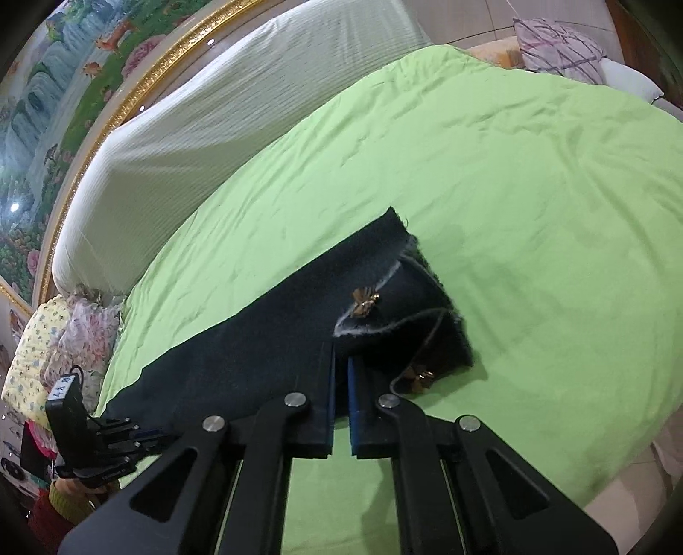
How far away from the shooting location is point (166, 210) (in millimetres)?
531

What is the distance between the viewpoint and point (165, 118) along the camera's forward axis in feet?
1.457

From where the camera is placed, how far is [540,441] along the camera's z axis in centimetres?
10.5

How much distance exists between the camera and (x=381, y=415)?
7.8 centimetres

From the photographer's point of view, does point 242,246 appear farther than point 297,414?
Yes

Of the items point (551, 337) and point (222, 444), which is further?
point (551, 337)

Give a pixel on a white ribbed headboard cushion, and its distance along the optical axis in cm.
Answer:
(222, 103), 47.4 cm

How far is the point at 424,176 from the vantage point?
259mm

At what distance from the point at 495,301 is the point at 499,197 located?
0.104m

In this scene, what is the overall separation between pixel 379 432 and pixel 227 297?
0.316 metres

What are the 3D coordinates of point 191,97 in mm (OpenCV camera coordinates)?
(-385, -471, 452)

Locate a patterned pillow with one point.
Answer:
(555, 43)

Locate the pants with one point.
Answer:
[265,342]

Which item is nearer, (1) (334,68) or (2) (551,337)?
(2) (551,337)

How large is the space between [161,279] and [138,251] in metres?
0.173

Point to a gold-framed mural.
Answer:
(64, 86)

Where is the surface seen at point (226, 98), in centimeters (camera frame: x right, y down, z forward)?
(-28.5, -45.2, 47.4)

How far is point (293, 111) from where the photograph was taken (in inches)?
20.06

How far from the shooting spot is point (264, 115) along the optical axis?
1.614 ft

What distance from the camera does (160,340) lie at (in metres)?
0.398

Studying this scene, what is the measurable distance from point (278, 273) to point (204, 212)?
0.372 m
